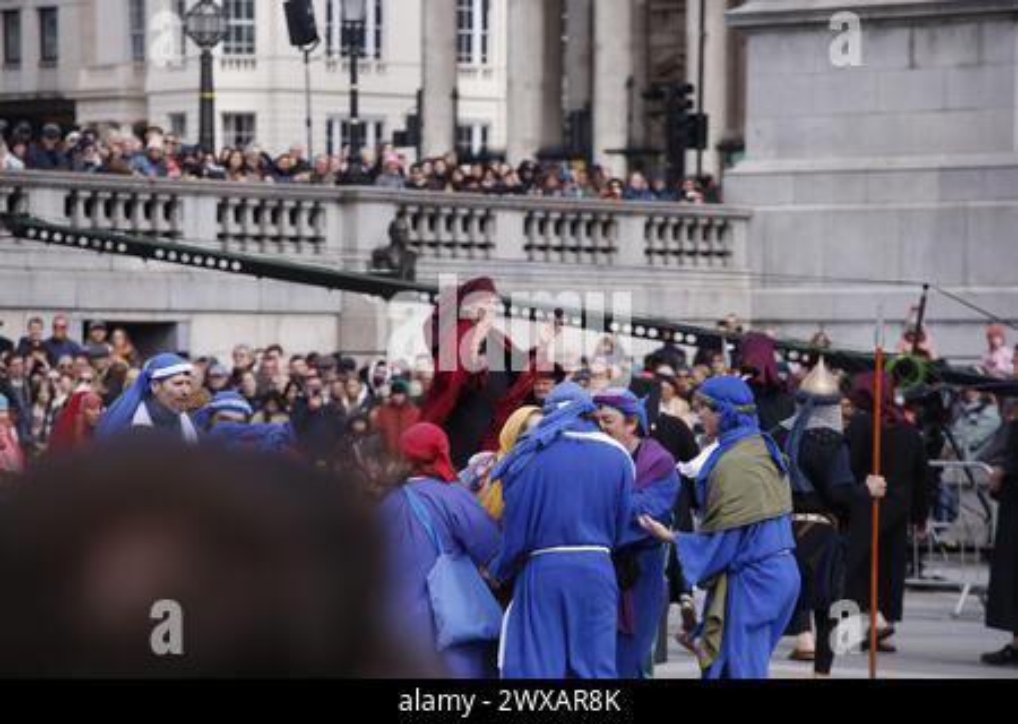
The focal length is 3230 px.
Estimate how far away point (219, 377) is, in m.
24.031
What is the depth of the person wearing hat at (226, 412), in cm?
1439.1
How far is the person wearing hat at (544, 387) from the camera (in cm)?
1375.8
